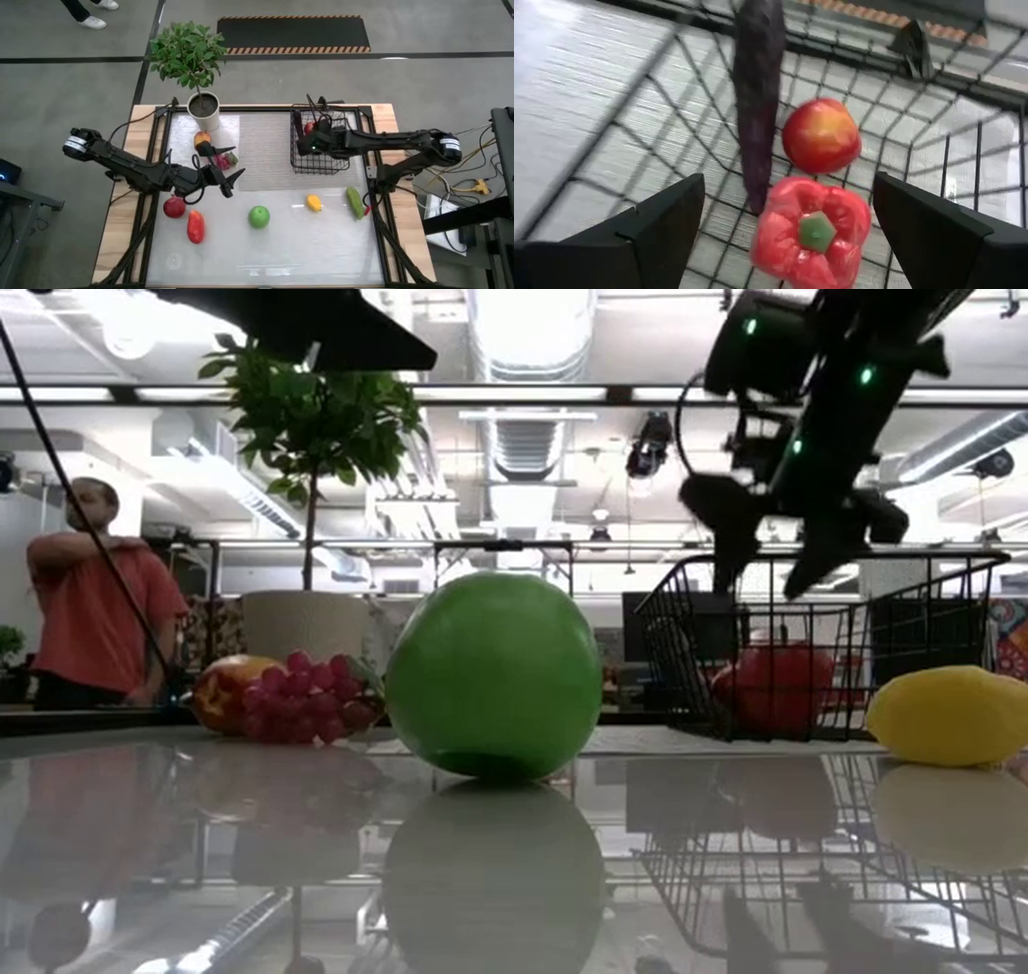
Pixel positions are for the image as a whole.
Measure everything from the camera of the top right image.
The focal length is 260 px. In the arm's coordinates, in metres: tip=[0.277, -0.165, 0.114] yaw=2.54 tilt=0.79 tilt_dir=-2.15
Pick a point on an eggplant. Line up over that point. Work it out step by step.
Eggplant: pixel (755, 89)
Spot straight below the gripper: (789, 207)
Gap right in the picture ≈ -0.021 m
Gap up in the picture ≈ 0.082 m
Picture right, in the arm's axes = (cos(yaw), sin(yaw)) = (cos(2.54), sin(2.54)) = (-0.824, 0.566)
Picture up, in the arm's axes = (-sin(yaw), cos(yaw)) = (-0.566, -0.824)
Move = gap right × picture right + gap up × picture up = -0.021 × (-0.824, 0.566) + 0.082 × (-0.566, -0.824) = (-0.029, -0.079) m
New position = tip + move = (0.277, -0.165) + (-0.029, -0.079) = (0.248, -0.244) m
Length of the move = √((-0.029)² + (-0.079)²) = 0.084 m
Lined up already (within 0.02 m)? 0.084 ≥ 0.02, so no
